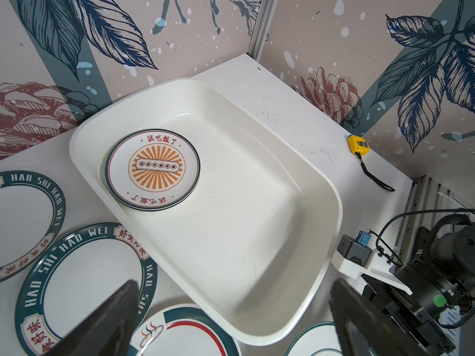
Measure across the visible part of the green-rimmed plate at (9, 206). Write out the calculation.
Actual size ≈ 17.3 cm
Opposite edges: (8, 171), (8, 277)
Apparent size = 277 − 171 = 106 px
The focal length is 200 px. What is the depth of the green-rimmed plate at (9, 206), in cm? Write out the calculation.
Depth = focal length × actual size / apparent size = 200 × 17.3 / 106 = 32.6 cm
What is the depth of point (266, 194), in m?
0.466
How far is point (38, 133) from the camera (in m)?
0.414
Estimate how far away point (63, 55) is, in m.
0.372
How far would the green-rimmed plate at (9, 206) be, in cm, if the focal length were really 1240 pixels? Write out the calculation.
Depth = focal length × actual size / apparent size = 1240 × 17.3 / 106 = 202.4 cm
